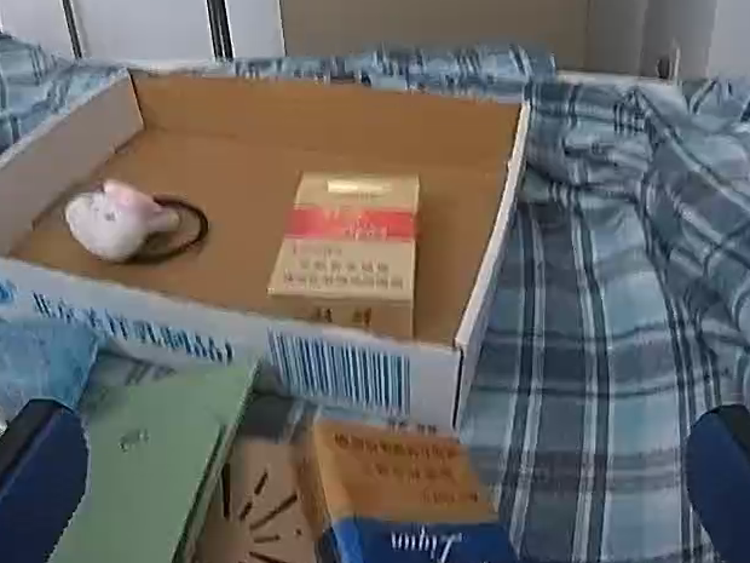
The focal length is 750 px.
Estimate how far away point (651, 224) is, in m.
0.329
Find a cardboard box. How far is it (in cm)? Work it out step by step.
Position in the image: (345, 259)
Edges: (278, 250), (415, 257)
Size in the image = sqrt((415 - 278)**2 + (257 - 250)**2) = 137 px
True size ~ 5.6 cm
Depth = focal length * true size / size in the image = 750 * 5.6 / 137 = 30.7 cm
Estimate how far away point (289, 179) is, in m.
0.391
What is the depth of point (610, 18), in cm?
172.0
